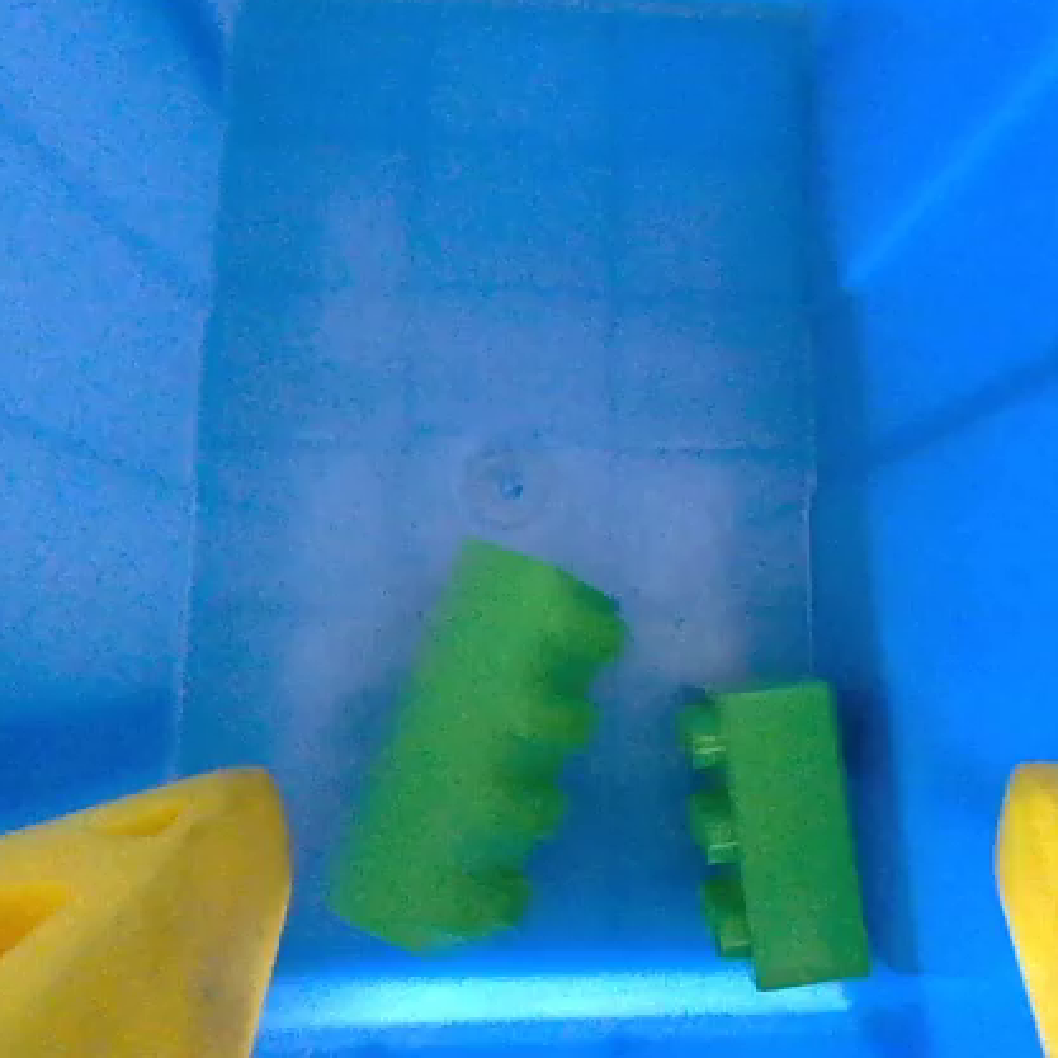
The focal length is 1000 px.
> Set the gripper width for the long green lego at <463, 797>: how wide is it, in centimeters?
roughly 3.1 cm
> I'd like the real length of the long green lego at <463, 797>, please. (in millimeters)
It comes to about 66 mm.
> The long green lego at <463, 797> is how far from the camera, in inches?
6.4 in from the camera.
